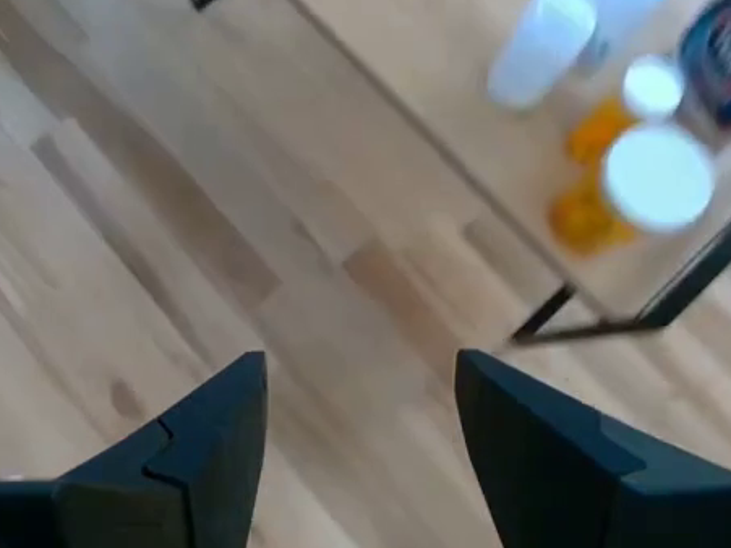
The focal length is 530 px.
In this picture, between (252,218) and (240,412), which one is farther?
(252,218)

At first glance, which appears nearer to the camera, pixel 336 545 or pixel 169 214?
pixel 336 545

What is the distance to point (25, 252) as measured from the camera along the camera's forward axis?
40.2 cm

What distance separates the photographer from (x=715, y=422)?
437 mm

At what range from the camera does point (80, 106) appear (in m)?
0.431

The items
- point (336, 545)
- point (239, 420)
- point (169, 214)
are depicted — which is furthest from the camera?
point (169, 214)

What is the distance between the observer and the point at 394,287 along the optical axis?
0.430 metres

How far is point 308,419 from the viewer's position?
40.3 centimetres

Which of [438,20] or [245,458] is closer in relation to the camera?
[245,458]

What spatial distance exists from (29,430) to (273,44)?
1.239ft

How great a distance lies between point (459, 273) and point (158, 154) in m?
0.271

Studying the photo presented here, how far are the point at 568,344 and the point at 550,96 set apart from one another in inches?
8.28

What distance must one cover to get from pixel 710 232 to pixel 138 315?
38.5 centimetres

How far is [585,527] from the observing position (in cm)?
6.6

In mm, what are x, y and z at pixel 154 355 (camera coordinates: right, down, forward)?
(-166, 64, 399)

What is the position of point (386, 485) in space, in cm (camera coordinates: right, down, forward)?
(1.5, 16.1, 39.9)

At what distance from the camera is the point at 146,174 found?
0.426 m

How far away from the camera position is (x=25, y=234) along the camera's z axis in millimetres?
405

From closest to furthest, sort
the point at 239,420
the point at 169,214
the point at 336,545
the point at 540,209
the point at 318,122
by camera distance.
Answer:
the point at 239,420, the point at 540,209, the point at 336,545, the point at 169,214, the point at 318,122

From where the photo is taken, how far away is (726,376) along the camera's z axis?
446mm

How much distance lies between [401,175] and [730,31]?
23.6 centimetres

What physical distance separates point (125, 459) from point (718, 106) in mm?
324

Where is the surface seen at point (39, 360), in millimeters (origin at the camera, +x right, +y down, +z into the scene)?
(-256, 68, 388)
